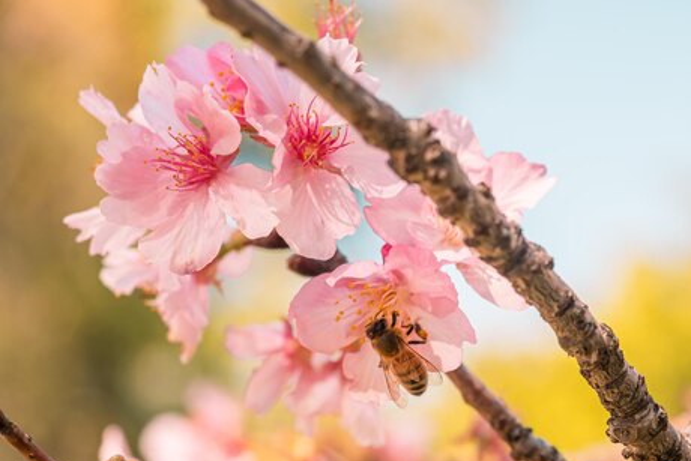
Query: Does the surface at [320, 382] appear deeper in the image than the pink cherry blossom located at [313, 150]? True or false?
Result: True
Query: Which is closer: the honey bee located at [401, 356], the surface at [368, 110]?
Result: The surface at [368, 110]
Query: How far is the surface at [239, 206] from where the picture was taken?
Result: 21.5 cm
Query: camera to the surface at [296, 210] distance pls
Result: 21.4 cm
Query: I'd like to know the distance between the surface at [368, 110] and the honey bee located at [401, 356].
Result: 6.0 cm
